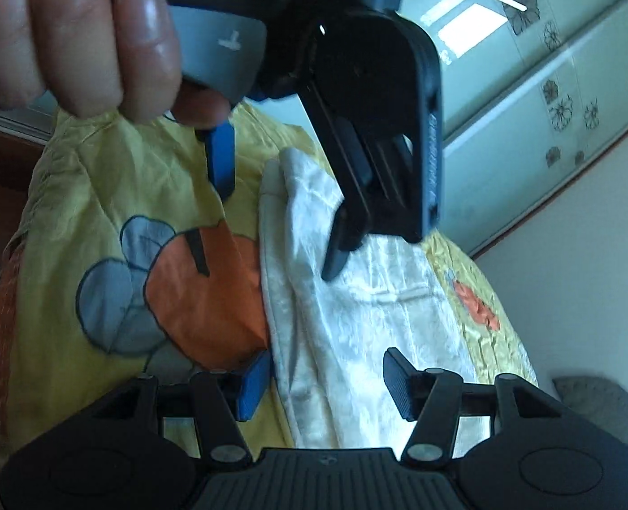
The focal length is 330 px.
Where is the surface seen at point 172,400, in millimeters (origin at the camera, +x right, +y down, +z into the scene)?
(-39, 39, 80)

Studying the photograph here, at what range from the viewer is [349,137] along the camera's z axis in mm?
131

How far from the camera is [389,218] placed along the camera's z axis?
0.136m

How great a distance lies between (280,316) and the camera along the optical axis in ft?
0.563

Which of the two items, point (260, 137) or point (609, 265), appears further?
point (609, 265)

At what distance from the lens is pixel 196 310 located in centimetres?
14.5

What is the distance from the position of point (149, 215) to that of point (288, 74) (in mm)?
97

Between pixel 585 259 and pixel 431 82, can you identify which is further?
pixel 585 259

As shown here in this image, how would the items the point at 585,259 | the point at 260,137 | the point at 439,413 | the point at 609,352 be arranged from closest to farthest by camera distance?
the point at 439,413
the point at 260,137
the point at 609,352
the point at 585,259

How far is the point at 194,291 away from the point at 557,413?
0.487ft

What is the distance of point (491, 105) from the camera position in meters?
0.871

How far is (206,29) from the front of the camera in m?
0.079

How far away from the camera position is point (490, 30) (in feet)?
2.243

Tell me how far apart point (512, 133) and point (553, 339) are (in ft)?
3.100

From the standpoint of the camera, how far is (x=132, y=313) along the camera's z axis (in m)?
0.120

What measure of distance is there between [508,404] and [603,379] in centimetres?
159.7

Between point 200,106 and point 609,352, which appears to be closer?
point 200,106

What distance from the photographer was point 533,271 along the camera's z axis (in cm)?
139.1

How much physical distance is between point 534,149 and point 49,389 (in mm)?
1455

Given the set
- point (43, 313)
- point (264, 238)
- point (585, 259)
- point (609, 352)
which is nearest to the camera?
point (43, 313)

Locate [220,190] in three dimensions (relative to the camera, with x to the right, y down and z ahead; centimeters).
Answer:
(-5.9, -4.1, 20.3)

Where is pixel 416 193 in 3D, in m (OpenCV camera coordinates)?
(0.038, -0.023, 0.120)

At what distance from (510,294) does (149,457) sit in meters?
1.724
